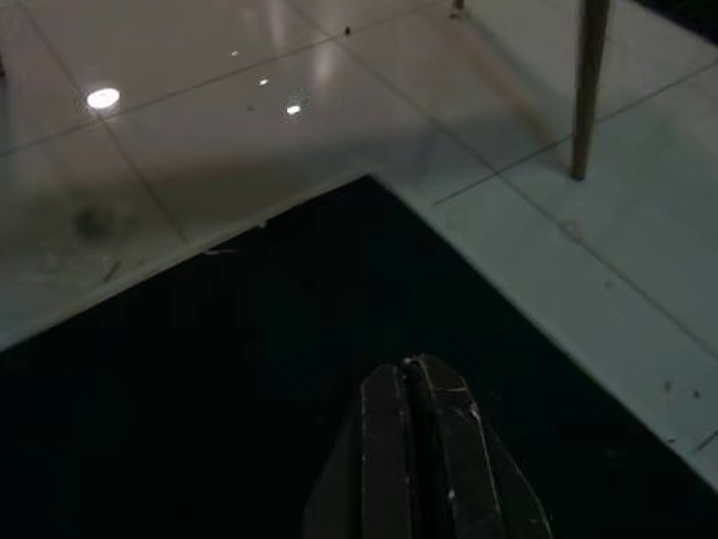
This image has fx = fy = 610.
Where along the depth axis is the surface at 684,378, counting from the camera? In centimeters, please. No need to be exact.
86 cm
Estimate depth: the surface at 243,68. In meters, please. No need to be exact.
1.26 m
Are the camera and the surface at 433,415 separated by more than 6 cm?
yep
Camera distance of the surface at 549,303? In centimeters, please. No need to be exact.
92 cm
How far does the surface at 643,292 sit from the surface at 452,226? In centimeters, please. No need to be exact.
32 cm
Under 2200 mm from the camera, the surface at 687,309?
yep
